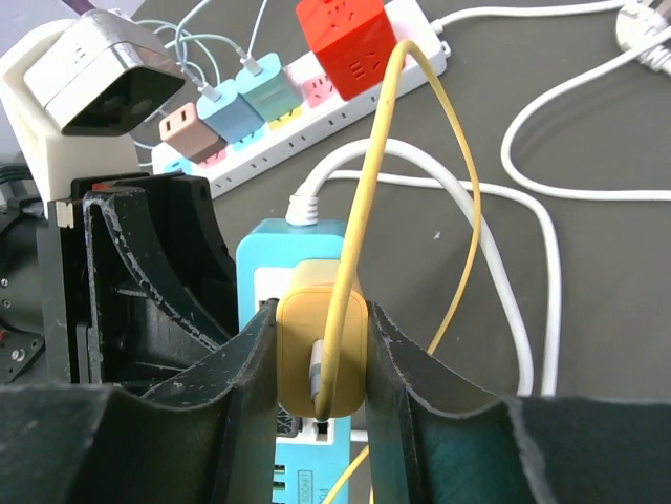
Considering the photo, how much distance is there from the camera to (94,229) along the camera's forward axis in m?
0.142

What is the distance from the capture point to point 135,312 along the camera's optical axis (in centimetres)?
16.3

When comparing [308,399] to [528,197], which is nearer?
[308,399]

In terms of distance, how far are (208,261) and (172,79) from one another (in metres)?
0.083

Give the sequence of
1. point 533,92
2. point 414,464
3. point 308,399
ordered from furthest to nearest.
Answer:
1. point 533,92
2. point 308,399
3. point 414,464

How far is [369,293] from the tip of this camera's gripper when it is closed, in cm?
17.5

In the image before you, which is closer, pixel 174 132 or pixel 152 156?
pixel 174 132

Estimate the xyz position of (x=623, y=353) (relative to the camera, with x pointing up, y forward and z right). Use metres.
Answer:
(-0.059, 0.244, 0.173)

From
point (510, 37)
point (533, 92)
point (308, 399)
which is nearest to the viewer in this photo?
point (308, 399)

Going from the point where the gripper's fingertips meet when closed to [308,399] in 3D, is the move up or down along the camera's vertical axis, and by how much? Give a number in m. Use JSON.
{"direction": "down", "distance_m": 0.024}

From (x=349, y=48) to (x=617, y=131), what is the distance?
19.8cm

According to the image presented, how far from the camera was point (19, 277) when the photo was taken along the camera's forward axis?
0.168 m

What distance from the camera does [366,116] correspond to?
372 millimetres

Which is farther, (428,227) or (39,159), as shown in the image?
(428,227)

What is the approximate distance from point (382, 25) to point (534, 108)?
4.86 inches

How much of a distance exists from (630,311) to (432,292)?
12.2 cm

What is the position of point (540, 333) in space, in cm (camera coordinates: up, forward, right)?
(-5.1, 26.5, 13.3)

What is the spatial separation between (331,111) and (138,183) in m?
0.221

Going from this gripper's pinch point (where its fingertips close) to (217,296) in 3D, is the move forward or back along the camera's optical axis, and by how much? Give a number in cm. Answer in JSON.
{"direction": "forward", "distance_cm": 5.5}

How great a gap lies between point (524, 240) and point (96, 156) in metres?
0.261

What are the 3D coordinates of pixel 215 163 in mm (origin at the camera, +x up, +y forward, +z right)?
(88, 391, -114)

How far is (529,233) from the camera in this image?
0.286 m

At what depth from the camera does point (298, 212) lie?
0.173 metres

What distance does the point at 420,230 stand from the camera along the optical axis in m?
0.319

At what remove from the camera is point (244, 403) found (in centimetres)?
7.1

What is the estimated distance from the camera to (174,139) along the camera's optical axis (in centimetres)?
36.4

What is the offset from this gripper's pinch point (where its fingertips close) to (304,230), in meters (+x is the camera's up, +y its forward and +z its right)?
(0.030, 0.018, -0.009)
